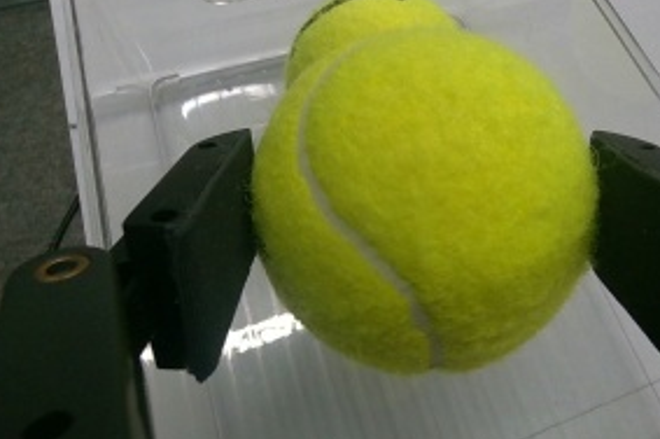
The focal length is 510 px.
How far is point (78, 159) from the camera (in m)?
0.203
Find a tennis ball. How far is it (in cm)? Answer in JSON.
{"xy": [423, 197], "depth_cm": 8.3}
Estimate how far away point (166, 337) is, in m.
0.081
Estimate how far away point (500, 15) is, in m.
0.255
